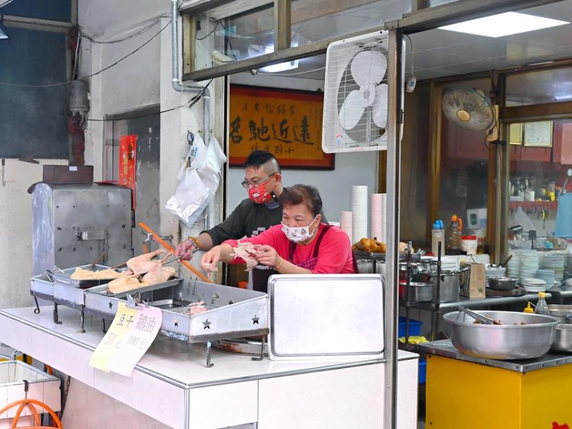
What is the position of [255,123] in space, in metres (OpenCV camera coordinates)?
(-0.31, -0.93, 7.58)

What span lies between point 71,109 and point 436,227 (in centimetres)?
372

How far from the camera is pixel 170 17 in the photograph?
5.64 metres

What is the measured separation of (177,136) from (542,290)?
10.9ft

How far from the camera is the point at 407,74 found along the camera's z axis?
776 centimetres

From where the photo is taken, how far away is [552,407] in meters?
3.48

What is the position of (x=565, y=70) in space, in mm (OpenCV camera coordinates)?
(2602, -1343, 6941)

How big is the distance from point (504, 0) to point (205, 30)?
297 centimetres

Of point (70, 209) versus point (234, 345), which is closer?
point (234, 345)

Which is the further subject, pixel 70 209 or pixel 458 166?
pixel 458 166

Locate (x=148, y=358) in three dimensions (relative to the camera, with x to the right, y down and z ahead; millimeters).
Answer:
(-561, 587, 3013)

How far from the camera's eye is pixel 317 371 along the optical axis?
2888 mm

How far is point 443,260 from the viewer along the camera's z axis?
19.7 feet

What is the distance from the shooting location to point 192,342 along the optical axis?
274 centimetres

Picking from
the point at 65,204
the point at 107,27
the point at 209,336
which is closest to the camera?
the point at 209,336

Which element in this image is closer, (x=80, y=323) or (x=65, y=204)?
(x=80, y=323)

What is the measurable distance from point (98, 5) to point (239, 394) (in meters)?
5.35

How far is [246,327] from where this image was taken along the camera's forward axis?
293 centimetres

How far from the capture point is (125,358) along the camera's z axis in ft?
9.70

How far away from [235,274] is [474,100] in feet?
8.21

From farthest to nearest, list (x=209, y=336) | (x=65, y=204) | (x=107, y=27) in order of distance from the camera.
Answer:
(x=107, y=27) > (x=65, y=204) > (x=209, y=336)

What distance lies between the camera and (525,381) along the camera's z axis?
130 inches

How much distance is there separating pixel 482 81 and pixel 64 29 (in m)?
4.30
